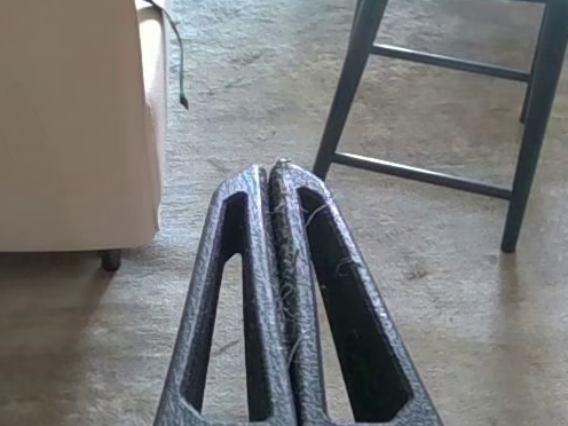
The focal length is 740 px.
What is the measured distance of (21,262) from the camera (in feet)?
4.28

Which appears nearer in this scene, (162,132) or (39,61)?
(39,61)

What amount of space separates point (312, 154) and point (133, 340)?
0.54m

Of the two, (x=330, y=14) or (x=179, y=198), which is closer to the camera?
(x=179, y=198)

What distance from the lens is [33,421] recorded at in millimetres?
1116

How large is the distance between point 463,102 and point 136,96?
92.0cm

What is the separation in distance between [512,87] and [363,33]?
2.114 feet

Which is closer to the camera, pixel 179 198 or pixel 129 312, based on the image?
pixel 129 312

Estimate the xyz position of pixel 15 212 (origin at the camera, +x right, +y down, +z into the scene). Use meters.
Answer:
(-0.411, 0.001, 1.082)

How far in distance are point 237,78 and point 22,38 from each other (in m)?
0.85

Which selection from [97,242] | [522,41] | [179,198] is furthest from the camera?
[522,41]

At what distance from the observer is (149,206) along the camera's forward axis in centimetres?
111.4

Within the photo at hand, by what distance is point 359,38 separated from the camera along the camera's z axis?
3.881 ft

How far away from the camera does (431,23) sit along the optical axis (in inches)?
72.37

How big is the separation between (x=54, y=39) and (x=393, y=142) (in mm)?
872

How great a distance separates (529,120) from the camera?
122.1cm

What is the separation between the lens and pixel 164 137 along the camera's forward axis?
1.17m

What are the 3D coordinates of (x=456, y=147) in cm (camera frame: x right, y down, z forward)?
(34.9, -13.4, 156.6)

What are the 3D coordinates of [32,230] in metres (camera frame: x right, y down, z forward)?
(-0.397, 0.029, 1.119)

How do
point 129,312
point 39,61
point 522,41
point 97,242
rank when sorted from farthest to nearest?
point 522,41, point 129,312, point 97,242, point 39,61

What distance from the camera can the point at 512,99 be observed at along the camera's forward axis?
5.460 feet

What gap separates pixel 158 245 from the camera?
4.419 feet

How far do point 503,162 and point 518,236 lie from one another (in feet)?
0.74
